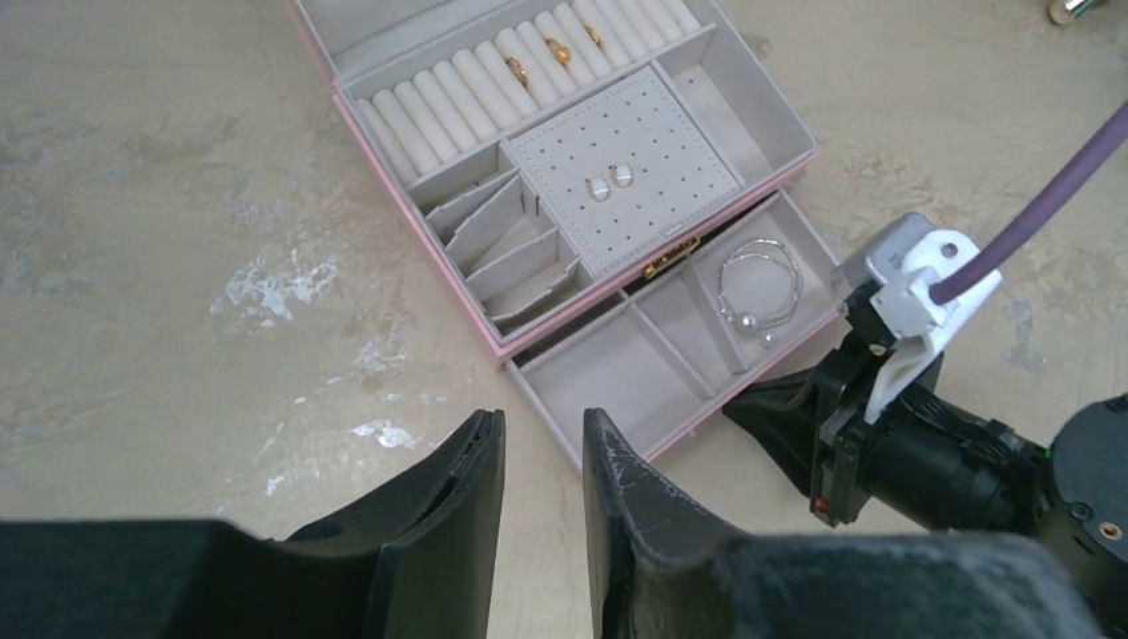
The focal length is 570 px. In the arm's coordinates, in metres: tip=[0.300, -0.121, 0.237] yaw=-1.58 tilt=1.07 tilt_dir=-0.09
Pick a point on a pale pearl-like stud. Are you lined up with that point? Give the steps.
Pale pearl-like stud: at (597, 185)
Where the gripper would land if lowered vertically: (509, 445)
Error right in the image ≈ 0.043 m
Error up in the image ≈ 0.139 m
Image right, in the arm's axes = (cos(yaw), sin(yaw)) = (cos(-1.58), sin(-1.58)) = (-0.009, -1.000)
Image up, in the arm's axes = (-sin(yaw), cos(yaw)) = (1.000, -0.009)
Move = error right · image right + error up · image up = 0.043 · (-0.009, -1.000) + 0.139 · (1.000, -0.009) = (0.139, -0.044) m
Goal = tip + move = (0.300, -0.121) + (0.139, -0.044) = (0.439, -0.165) m
Distance to move = √(0.139² + (-0.044)²) = 0.146 m
Lined up (within 0.02 m)? 0.146 ≥ 0.02, so no
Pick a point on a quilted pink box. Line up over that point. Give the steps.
Quilted pink box: at (581, 273)
Where the gripper would land if lowered vertically: (509, 445)
Error right in the image ≈ 0.034 m
Error up in the image ≈ 0.090 m
Image right, in the arm's axes = (cos(yaw), sin(yaw)) = (cos(-1.58), sin(-1.58)) = (-0.009, -1.000)
Image up, in the arm's axes = (-sin(yaw), cos(yaw)) = (1.000, -0.009)
Move = error right · image right + error up · image up = 0.034 · (-0.009, -1.000) + 0.090 · (1.000, -0.009) = (0.090, -0.035) m
Goal = tip + move = (0.300, -0.121) + (0.090, -0.035) = (0.390, -0.156) m
Distance to move = √(0.090² + (-0.035)²) = 0.097 m
Lined up before the move (within 0.02 m)? 0.097 ≥ 0.02, so no
